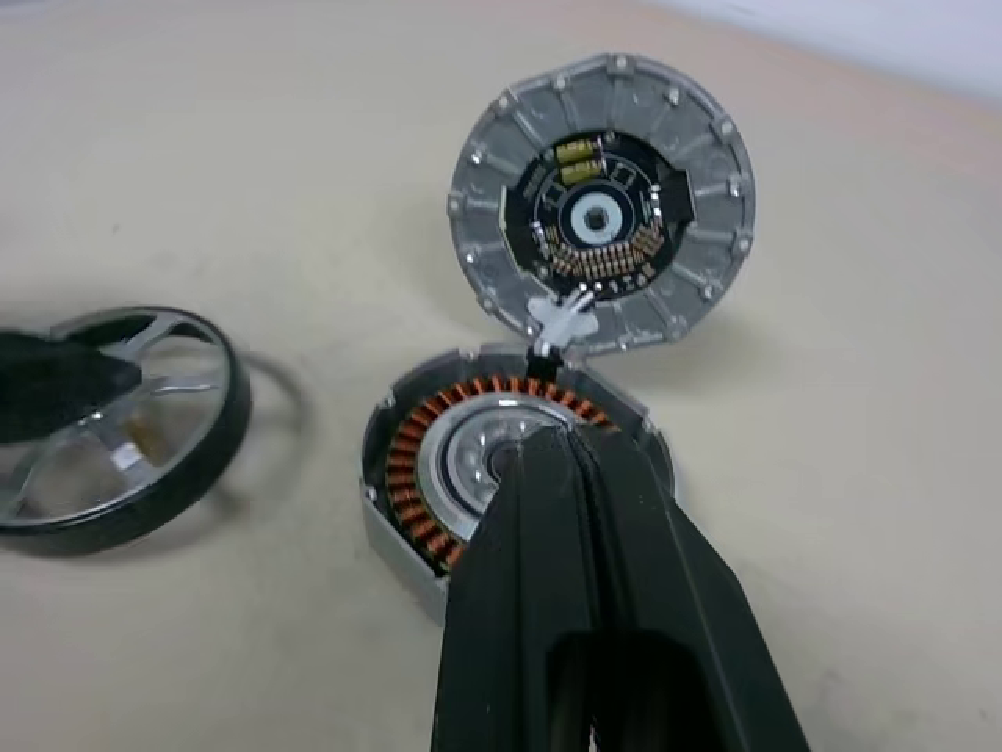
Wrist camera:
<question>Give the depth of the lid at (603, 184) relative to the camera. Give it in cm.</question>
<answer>18.8 centimeters or so.</answer>
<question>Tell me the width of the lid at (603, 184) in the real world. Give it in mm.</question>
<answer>I'd say 90 millimeters.</answer>
